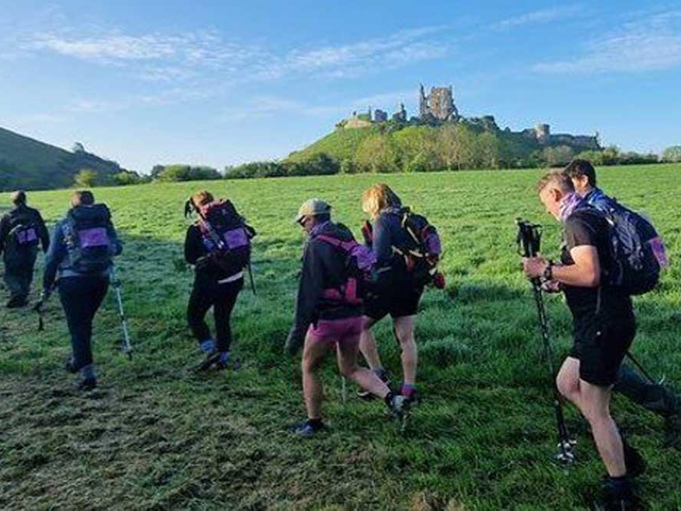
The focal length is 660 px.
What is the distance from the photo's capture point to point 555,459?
5884 mm

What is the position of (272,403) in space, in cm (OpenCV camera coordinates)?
(-81, 176, 791)

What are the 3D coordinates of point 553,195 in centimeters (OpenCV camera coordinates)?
(172, -49, 533)

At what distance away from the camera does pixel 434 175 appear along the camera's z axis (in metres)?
64.1

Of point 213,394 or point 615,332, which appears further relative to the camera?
point 213,394

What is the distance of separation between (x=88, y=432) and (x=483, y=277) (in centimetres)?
927

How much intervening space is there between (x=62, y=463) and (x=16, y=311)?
8.68 meters

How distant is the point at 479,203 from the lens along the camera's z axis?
33.1 m

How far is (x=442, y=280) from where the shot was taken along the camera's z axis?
7.35 metres

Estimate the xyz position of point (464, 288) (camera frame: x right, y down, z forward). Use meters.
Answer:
(2.46, 0.66, 13.07)

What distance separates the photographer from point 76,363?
8.78 metres

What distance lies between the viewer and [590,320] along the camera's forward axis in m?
4.88

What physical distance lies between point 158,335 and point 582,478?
784 cm

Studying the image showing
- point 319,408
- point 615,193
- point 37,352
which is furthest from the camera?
point 615,193

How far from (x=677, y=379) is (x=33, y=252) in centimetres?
1296

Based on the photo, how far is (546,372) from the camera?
8221mm

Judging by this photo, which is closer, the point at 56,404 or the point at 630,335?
the point at 630,335

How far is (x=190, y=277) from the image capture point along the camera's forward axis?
16.9 metres

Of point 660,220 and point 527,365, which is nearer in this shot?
point 527,365

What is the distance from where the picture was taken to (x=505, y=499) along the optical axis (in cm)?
530

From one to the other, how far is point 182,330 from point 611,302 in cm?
833

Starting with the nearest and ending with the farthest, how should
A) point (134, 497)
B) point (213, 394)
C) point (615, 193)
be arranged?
point (134, 497), point (213, 394), point (615, 193)

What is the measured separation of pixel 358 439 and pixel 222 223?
3.72 metres
